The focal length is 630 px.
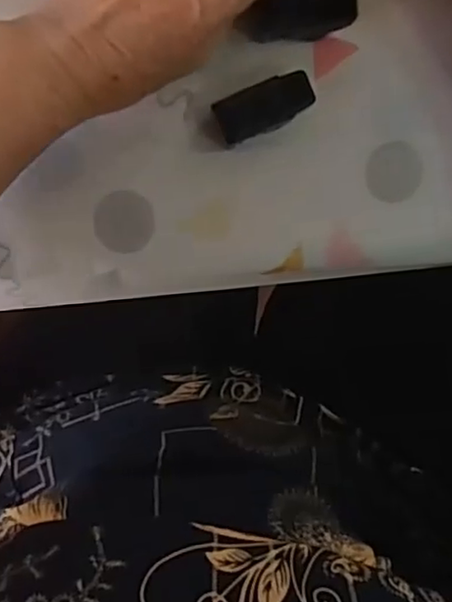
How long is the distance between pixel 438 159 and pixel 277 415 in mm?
180

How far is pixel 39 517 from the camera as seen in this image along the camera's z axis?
12.22 inches

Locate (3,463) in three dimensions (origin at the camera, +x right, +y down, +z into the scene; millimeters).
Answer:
(-138, 100, 382)

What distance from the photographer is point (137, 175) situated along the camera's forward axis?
0.327m

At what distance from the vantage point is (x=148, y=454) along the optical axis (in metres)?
0.340

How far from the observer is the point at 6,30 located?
10.51 inches

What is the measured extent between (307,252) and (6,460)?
0.223 m

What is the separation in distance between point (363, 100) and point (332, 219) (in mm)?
63

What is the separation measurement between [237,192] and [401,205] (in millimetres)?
89

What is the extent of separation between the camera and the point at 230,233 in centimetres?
34.0

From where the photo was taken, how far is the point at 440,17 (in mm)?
328

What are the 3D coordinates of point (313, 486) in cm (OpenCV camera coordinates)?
(4.7, 10.2, 34.7)

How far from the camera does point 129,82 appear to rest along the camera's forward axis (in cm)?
28.5

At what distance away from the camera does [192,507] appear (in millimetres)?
306

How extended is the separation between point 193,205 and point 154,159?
31mm

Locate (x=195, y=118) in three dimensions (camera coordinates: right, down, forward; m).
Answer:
(-0.017, -0.097, 0.333)

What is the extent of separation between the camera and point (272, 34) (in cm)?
32.8

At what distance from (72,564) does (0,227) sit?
173mm
